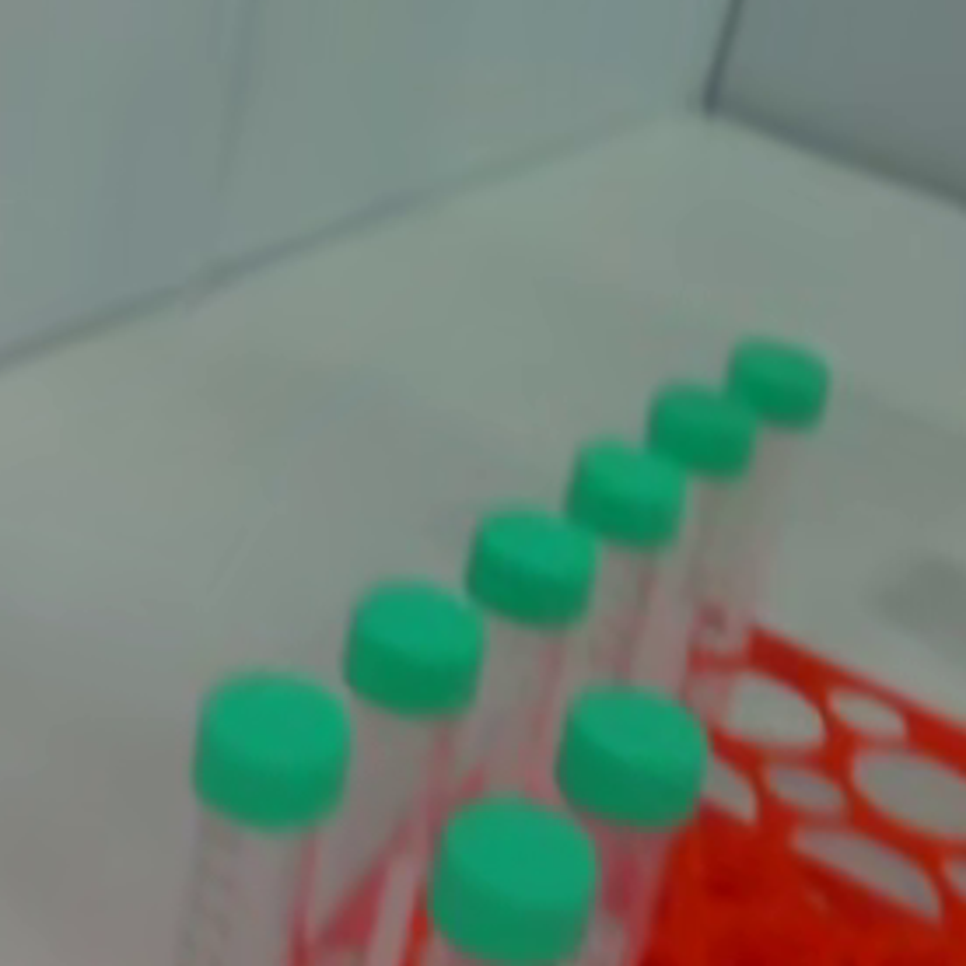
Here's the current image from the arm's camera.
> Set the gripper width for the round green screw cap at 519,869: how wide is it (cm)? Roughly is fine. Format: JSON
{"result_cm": 2}
